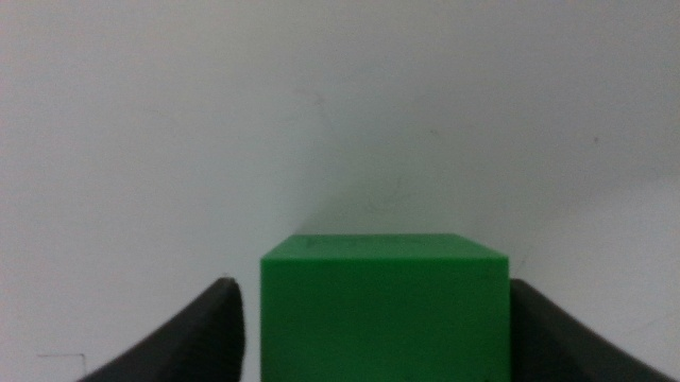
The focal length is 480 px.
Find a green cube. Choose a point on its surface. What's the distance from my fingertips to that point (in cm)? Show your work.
Where the fingertips would meet: at (362, 322), depth ≈ 11.9 cm
Green cube: at (386, 304), depth ≈ 9.0 cm
Ahead = object depth − fingertip depth = 9.0 − 11.9 = -2.9 cm
Right of the fingertips ≈ 0.3 cm
Down from the fingertips ≈ -1.1 cm
Distance = √(ahead² + right² + down²) = √((-2.9)² + 0.3² + (-1.1)²) = 3.1 cm
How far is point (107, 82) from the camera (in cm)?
14.9
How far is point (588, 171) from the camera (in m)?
0.15
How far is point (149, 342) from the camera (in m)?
0.09
